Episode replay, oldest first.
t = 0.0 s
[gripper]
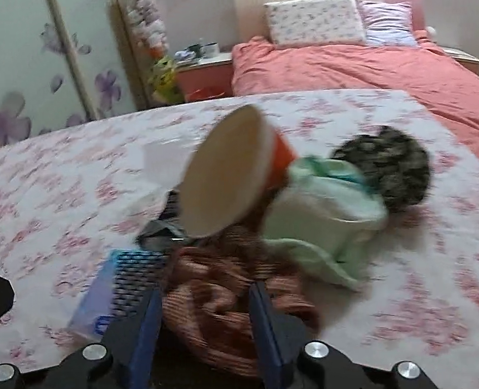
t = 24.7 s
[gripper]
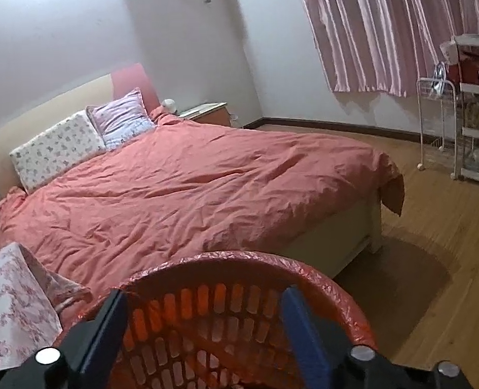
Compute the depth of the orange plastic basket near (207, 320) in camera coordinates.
About 32.1 centimeters.
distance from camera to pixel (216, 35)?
About 276.6 centimeters.
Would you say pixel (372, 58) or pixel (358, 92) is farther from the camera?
Pixel (358, 92).
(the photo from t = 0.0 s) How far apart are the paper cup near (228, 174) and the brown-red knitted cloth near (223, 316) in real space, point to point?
About 8.1 centimeters.
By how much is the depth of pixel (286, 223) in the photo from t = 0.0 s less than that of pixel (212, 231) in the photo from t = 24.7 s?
59.9 centimeters.
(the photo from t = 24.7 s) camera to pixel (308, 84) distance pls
About 262.0 centimeters.
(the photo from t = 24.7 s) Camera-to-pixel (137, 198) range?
About 119.3 centimeters.
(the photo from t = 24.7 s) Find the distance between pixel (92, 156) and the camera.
About 201.5 centimeters.
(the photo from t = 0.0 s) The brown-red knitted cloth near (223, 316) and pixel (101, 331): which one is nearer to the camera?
The brown-red knitted cloth near (223, 316).
